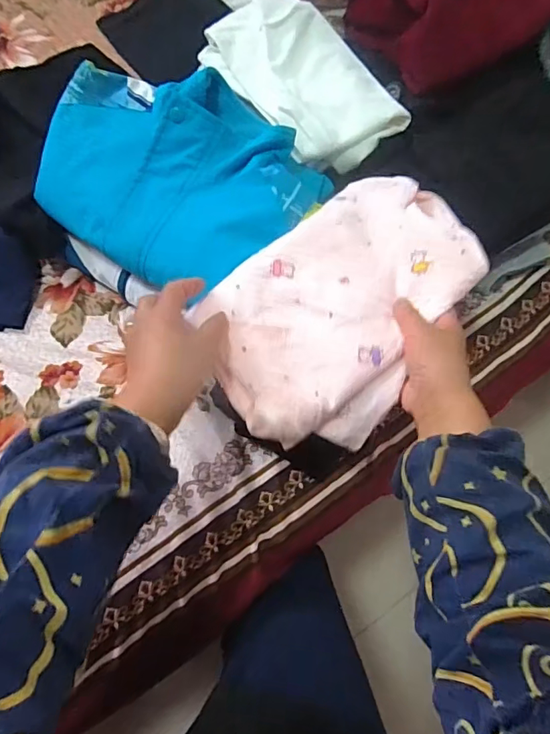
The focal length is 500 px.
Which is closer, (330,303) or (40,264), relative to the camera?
(330,303)

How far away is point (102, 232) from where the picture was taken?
53.8 cm

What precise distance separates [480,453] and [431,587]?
10.0 cm

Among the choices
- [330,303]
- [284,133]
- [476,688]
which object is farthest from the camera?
[284,133]

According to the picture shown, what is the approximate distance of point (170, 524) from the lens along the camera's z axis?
50.9 centimetres

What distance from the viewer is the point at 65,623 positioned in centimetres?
25.8

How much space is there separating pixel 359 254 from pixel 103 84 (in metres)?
0.344

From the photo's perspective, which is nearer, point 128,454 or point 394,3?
point 128,454

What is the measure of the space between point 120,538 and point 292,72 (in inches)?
22.12

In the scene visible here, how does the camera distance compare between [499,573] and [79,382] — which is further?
[79,382]

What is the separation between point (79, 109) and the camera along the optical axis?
0.555 m

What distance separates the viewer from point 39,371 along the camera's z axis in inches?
22.52

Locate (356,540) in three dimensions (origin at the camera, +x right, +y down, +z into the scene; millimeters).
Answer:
(156, 333, 953)

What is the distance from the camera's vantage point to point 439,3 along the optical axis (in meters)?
0.608

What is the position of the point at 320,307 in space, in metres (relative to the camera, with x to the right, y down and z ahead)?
(0.042, -0.054, 0.455)

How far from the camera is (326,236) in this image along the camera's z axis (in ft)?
1.591

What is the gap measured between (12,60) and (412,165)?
65.4 cm

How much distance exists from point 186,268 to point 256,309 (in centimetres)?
10.1

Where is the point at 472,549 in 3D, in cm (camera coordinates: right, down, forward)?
(13.1, 12.2, 33.2)

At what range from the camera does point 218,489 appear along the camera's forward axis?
522 millimetres

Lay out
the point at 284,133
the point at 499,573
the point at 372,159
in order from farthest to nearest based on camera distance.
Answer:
the point at 372,159, the point at 284,133, the point at 499,573

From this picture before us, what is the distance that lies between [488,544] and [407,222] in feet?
1.019

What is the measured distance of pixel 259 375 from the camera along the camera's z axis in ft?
1.425
